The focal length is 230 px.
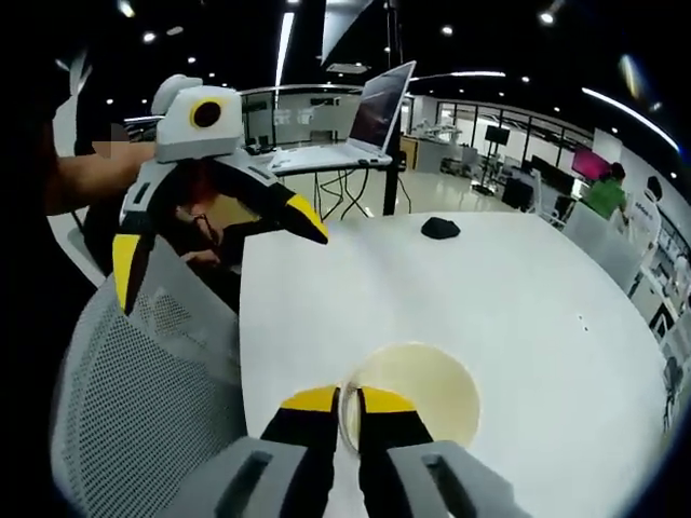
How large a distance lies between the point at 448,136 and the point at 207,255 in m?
5.314

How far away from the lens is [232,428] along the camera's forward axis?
193mm

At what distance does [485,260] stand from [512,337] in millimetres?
210

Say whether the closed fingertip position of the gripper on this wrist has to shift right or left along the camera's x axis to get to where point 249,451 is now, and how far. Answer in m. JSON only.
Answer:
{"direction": "left", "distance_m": 0.039}

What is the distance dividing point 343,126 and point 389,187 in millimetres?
5313

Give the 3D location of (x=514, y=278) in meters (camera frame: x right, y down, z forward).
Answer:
(0.354, 0.002, 0.384)

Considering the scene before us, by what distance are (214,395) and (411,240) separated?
0.456 m

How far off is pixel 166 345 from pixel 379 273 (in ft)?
1.076

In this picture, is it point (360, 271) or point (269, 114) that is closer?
point (360, 271)

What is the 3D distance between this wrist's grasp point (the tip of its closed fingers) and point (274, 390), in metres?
0.143

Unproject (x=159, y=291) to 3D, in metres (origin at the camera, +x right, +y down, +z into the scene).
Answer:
(-0.202, 0.015, 0.186)

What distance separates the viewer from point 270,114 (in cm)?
430.0

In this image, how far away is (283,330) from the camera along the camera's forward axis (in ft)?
0.929

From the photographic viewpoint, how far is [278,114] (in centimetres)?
434.0

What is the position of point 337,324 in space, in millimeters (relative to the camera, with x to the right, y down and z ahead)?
(-11, 61, 296)

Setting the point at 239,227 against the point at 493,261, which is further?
the point at 239,227

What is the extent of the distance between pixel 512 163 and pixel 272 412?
5520 mm

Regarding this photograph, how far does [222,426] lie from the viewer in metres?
0.184

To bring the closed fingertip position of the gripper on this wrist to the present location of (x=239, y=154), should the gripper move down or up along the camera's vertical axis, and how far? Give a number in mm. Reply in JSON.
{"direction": "up", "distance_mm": 173}

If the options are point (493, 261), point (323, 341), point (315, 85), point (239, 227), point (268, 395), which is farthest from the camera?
point (315, 85)

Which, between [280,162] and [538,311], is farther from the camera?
[280,162]

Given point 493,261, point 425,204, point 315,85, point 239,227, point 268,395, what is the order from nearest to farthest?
1. point 268,395
2. point 493,261
3. point 239,227
4. point 425,204
5. point 315,85

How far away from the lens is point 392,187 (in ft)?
2.041

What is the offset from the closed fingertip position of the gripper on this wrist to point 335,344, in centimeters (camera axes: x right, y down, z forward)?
(-2.4, 2.6, 14.2)

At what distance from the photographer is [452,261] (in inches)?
16.55

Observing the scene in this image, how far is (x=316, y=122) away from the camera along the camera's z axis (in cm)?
456.8

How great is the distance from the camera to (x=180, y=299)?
21.4 cm
